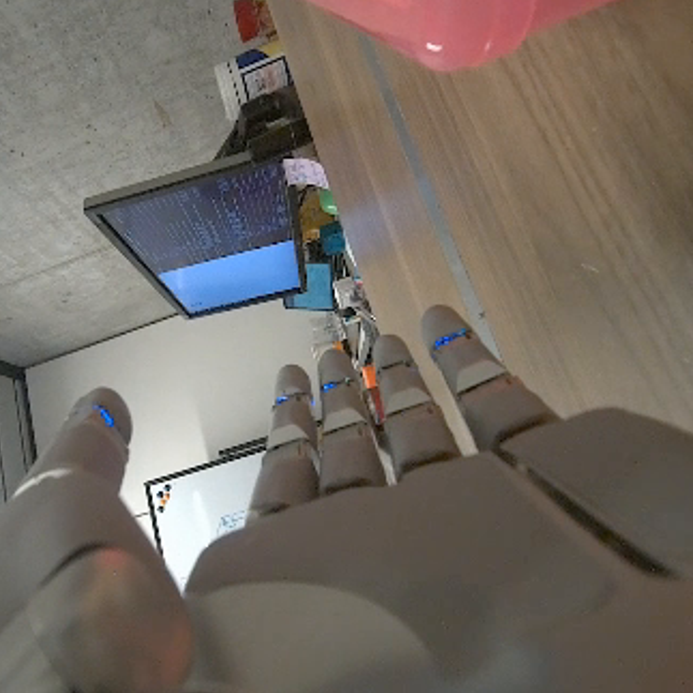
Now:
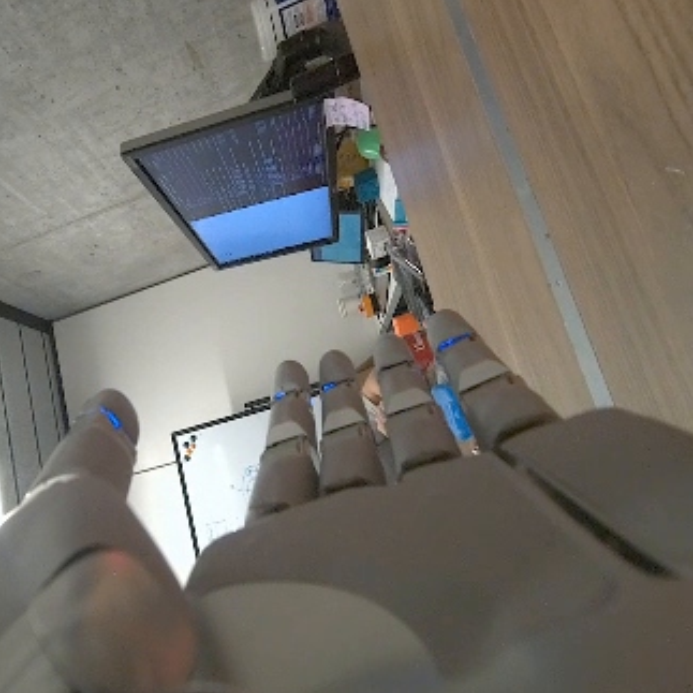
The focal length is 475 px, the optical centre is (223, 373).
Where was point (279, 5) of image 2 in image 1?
[242, 70]
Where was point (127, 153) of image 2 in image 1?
[90, 208]
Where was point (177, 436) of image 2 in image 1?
[150, 486]
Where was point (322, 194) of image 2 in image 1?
[288, 247]
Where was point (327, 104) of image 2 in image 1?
[287, 163]
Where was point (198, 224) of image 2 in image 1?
[166, 275]
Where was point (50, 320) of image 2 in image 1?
[22, 367]
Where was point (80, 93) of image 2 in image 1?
[50, 147]
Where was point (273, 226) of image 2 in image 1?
[241, 277]
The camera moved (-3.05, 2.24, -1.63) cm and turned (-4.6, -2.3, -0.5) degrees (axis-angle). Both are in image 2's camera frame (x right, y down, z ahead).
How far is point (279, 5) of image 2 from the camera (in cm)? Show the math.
In image 1: (242, 70)
Lens distortion: small, but non-square pixels can throw off triangulation
Depth: about 93.5 cm
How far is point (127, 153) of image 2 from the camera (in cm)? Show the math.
In image 1: (90, 208)
Lens distortion: small, but non-square pixels can throw off triangulation
Depth: about 83.0 cm
